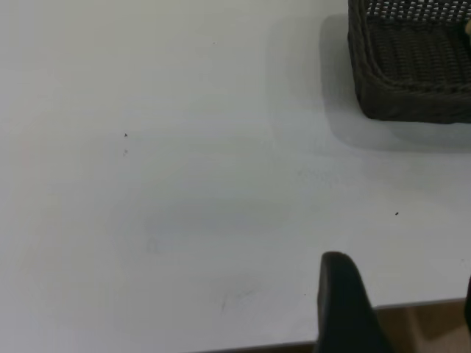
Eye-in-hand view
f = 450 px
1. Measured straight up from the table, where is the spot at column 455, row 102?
~8.8 cm
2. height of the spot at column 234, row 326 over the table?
~0.0 cm
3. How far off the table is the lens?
~42.0 cm
